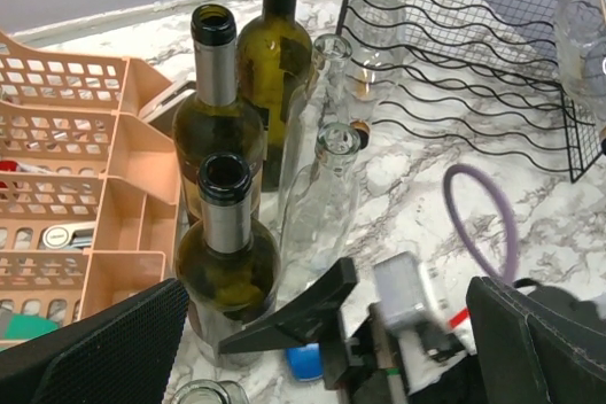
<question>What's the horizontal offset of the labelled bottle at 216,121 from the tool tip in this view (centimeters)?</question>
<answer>left 9 cm</answer>
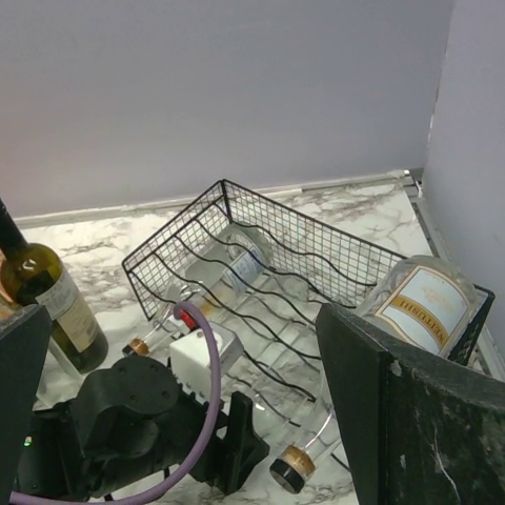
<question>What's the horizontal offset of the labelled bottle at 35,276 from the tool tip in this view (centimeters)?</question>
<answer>left 18 cm</answer>
